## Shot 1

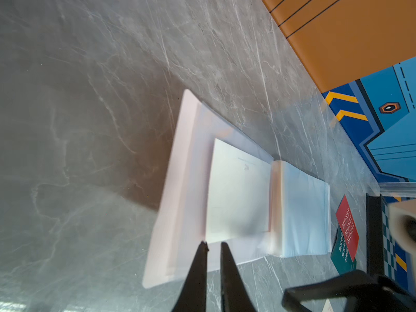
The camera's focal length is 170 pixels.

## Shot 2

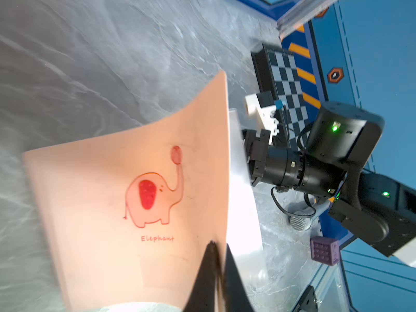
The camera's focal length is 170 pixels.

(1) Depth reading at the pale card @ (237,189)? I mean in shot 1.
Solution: approx. 0.254 m
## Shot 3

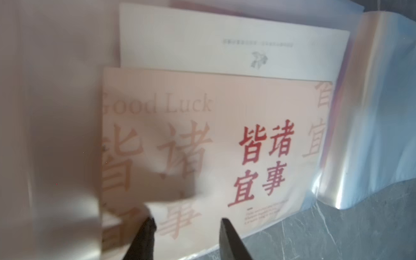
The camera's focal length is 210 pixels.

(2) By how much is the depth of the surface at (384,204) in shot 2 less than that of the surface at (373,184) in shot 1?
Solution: 0.472 m
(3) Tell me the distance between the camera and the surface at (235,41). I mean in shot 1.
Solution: approx. 0.301 m
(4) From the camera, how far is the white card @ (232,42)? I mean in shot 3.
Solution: approx. 0.097 m
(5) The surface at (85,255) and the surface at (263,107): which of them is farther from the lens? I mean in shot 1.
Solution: the surface at (263,107)
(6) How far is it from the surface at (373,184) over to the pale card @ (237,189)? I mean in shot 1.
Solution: approx. 0.725 m
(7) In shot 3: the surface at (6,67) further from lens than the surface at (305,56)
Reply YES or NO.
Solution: NO
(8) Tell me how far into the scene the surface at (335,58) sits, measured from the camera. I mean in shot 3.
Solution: approx. 0.141 m
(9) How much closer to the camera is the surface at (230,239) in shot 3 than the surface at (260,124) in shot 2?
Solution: 0.202 m
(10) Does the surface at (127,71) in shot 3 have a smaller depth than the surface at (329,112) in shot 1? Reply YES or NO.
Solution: YES
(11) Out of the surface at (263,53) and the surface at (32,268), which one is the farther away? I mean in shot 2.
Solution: the surface at (263,53)
